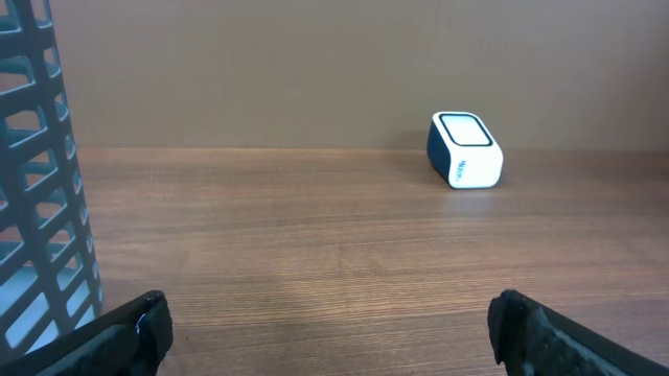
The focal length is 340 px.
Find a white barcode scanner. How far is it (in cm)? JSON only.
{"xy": [465, 157], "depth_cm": 50.9}
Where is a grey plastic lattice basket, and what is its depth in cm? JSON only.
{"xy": [49, 277], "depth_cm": 18.2}
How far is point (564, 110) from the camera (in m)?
0.66
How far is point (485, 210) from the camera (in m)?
0.48
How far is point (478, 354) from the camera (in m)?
0.28
